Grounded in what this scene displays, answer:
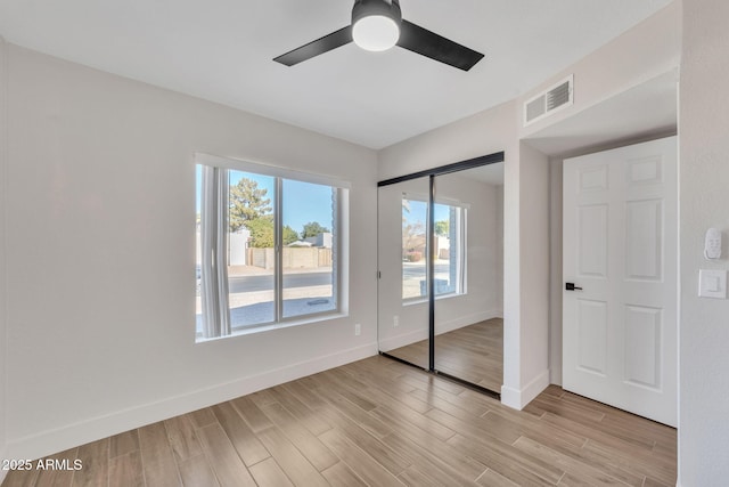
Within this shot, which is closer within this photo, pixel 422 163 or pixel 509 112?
pixel 509 112

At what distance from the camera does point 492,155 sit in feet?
8.67

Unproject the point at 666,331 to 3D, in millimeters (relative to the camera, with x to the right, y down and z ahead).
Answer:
(2210, 641, 2203)

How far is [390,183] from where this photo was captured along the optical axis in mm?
3604

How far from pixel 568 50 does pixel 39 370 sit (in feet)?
12.7

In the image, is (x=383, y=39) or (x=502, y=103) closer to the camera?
(x=383, y=39)

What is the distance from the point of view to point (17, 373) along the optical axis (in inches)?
72.1

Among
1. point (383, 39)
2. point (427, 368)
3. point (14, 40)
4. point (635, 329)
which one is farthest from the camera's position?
point (427, 368)

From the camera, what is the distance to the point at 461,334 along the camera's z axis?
3346 mm

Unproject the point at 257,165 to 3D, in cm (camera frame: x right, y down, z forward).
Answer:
(-99, -72, 280)

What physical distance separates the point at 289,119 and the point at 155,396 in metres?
2.57

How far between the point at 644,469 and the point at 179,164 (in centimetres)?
373

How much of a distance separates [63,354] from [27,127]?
1449mm

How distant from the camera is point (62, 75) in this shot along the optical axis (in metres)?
1.97

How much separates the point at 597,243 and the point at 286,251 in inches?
112

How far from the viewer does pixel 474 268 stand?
10.6 ft

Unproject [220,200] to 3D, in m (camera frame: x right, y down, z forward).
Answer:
(-1.27, -0.38, 2.65)

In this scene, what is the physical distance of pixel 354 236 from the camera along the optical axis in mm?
3502

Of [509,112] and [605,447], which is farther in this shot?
[509,112]

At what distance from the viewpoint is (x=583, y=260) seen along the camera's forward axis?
2641 millimetres

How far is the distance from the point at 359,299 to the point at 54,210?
267 centimetres

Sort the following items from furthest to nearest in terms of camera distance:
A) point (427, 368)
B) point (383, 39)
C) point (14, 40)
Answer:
point (427, 368) > point (14, 40) > point (383, 39)

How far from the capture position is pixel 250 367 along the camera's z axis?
9.04 ft
